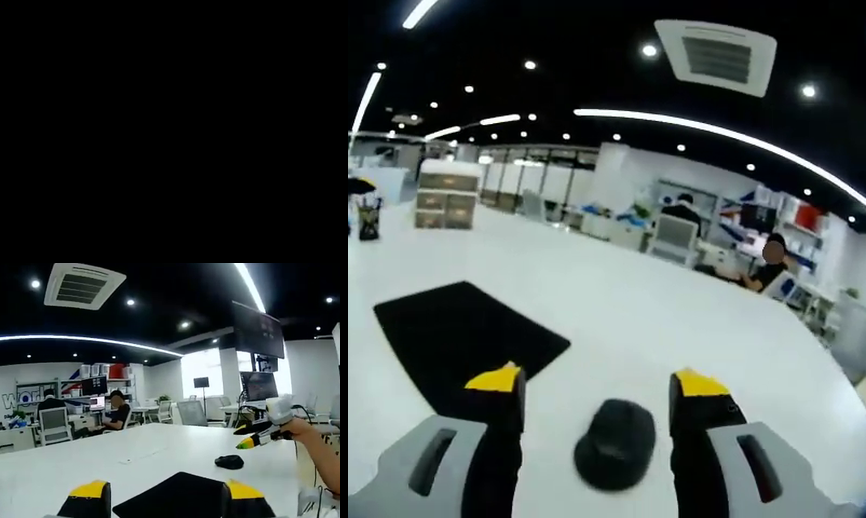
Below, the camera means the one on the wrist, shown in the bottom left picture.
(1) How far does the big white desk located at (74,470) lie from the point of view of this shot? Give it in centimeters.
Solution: 44.9 cm
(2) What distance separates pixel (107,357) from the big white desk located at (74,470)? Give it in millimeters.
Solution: 5626 mm
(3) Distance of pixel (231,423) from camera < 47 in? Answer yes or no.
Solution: no
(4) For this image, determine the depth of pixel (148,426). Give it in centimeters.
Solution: 131.0 cm
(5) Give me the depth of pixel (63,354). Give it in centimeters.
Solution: 423.2 cm
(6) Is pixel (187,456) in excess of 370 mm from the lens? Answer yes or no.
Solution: yes
